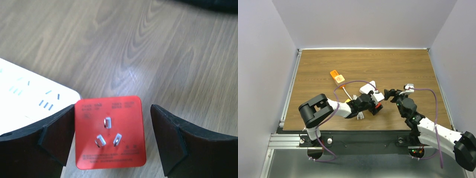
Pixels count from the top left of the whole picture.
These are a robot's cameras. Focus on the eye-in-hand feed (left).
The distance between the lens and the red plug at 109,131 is 12.4 centimeters.
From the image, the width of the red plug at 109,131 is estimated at 5.9 centimeters.
